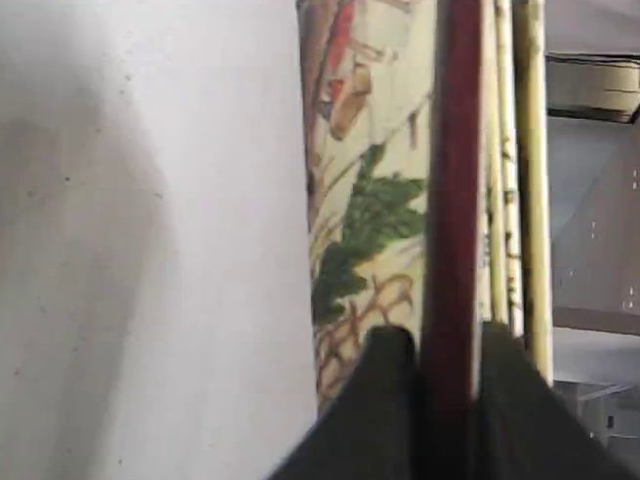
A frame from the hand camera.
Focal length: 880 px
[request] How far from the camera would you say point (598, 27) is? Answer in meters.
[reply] 2.419 m
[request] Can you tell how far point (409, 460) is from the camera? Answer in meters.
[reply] 0.085 m
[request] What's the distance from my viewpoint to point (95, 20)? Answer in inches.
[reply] 8.1 in
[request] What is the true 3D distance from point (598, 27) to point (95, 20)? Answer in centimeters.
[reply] 243.5 cm
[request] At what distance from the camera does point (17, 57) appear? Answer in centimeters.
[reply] 17.1 cm
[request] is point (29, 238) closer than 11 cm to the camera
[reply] No
